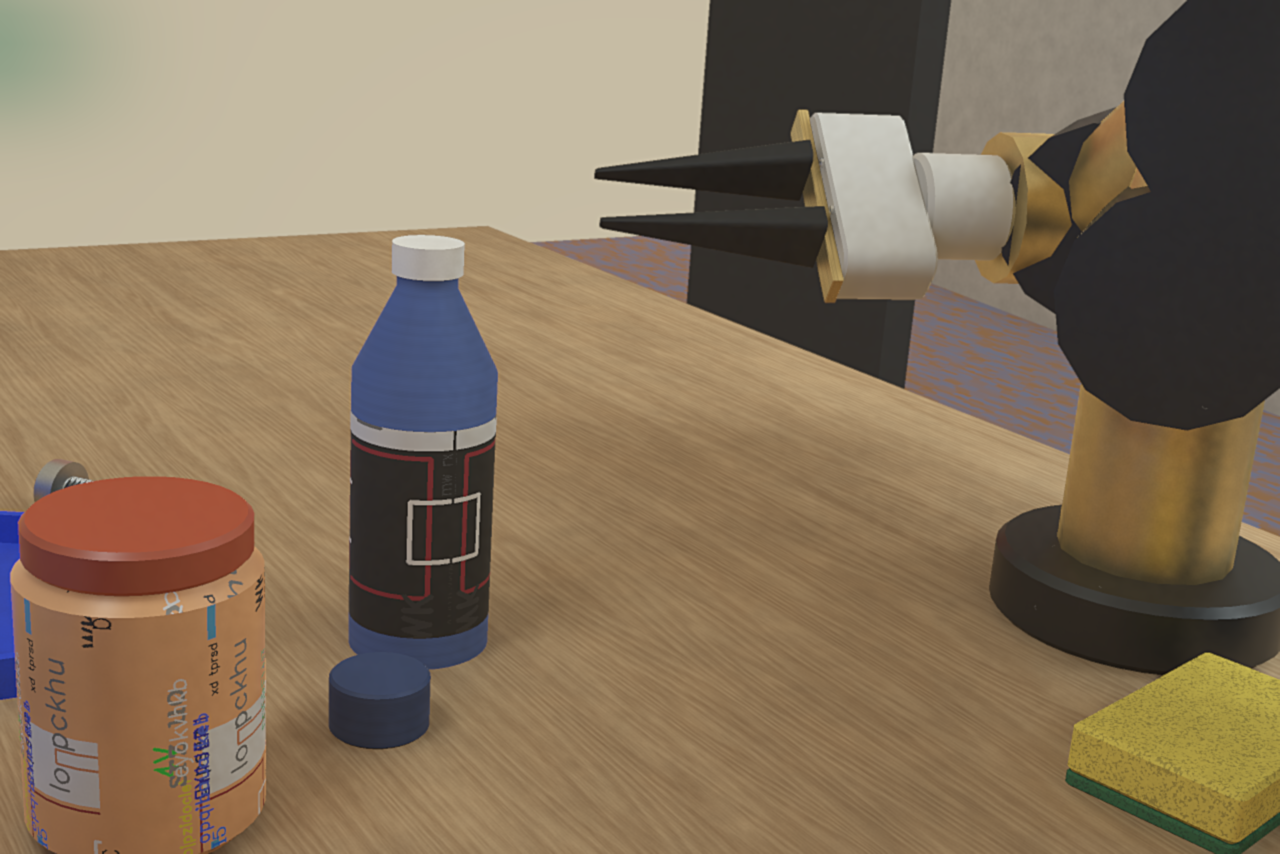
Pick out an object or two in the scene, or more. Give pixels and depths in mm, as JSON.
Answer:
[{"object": "jar", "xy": [140, 667], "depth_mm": 505}]

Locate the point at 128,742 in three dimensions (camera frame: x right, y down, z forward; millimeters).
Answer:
(-165, 102, 512)

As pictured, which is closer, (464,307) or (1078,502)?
(464,307)

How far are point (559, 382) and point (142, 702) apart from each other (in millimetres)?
643

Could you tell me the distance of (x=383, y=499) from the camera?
666mm

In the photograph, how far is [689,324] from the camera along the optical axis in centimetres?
132.5

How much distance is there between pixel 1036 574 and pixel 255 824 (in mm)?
384

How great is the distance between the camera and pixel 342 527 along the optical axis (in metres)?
0.840

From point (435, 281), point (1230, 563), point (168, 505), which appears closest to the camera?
point (168, 505)

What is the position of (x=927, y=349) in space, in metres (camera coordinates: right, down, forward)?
(0.832, -0.224, 4.583)

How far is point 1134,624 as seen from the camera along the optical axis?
724 millimetres

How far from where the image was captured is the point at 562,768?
0.616m

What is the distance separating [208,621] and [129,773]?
0.056 metres

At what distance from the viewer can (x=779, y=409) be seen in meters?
1.104

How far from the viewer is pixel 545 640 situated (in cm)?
72.5

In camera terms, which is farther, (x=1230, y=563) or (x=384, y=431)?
(x=1230, y=563)

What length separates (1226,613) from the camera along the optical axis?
72.3cm

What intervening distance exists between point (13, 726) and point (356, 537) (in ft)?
0.508
